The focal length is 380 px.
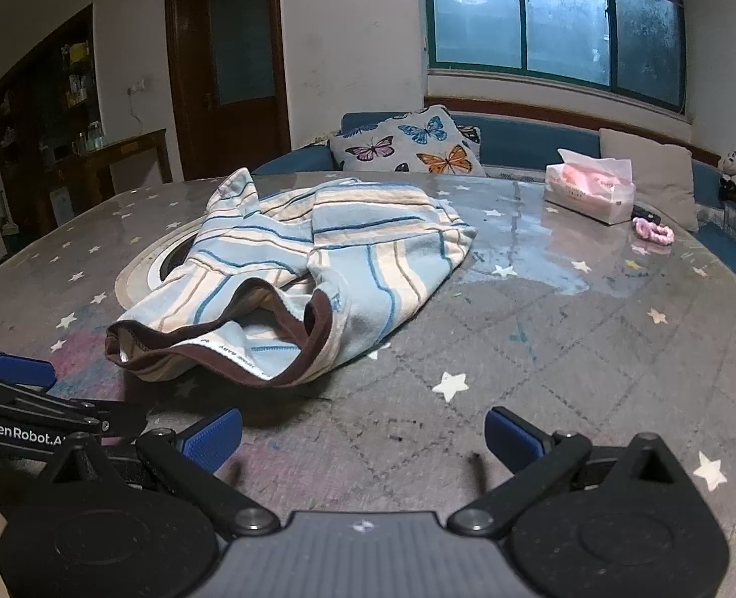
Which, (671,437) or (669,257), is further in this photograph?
(669,257)

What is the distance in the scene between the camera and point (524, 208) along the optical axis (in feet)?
1.573

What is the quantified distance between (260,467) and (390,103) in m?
2.108

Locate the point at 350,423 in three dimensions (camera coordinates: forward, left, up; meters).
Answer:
(0.183, 0.009, -0.063)

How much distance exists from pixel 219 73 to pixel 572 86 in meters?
2.468

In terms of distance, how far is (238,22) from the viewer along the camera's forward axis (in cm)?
198.0

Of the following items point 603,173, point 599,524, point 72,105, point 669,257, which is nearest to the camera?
point 599,524

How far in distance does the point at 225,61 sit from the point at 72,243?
2.367m

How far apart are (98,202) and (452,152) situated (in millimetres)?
1935

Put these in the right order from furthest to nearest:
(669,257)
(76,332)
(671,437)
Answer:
(669,257), (76,332), (671,437)

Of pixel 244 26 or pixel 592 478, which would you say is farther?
pixel 244 26

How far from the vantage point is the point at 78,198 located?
10.391ft

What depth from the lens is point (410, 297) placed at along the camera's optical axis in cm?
25.9

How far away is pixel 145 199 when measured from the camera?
26.40 inches

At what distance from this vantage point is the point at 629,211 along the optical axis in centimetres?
44.7

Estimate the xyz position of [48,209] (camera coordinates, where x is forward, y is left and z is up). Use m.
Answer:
(3.054, 3.655, 1.091)

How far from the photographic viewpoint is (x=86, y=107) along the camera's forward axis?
2298mm

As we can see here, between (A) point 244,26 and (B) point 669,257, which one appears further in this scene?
(A) point 244,26

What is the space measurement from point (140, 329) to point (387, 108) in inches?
81.01

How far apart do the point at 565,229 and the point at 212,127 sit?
2618 mm

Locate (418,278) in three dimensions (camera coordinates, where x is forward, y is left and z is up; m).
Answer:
(0.289, -0.039, 0.016)

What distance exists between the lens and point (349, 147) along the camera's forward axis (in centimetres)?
163.7

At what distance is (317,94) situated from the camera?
193.3 cm
